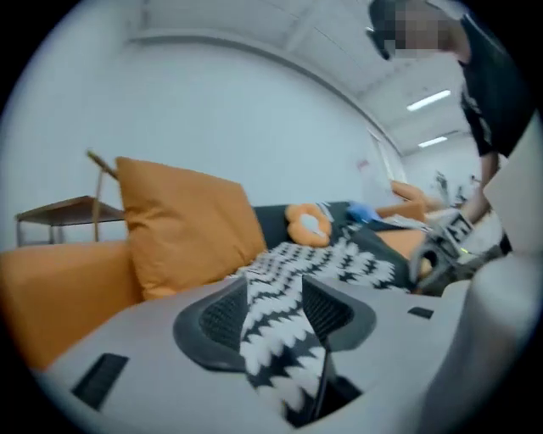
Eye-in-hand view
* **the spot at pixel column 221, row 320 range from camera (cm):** 7.1
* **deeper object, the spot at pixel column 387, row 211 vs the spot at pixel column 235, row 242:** spot at pixel column 387, row 211
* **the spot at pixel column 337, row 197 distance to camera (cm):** 115.1
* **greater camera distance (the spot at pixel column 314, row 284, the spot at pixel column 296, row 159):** spot at pixel column 296, row 159
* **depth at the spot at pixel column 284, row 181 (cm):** 88.3
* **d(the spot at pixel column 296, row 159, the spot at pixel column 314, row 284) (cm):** 102.9
